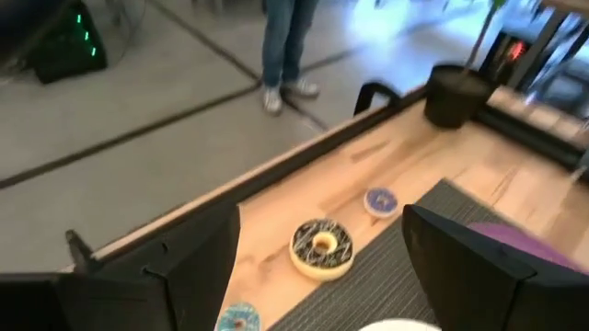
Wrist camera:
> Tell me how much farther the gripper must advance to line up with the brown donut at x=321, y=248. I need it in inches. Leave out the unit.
8.9
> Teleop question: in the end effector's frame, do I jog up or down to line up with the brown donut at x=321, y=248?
down
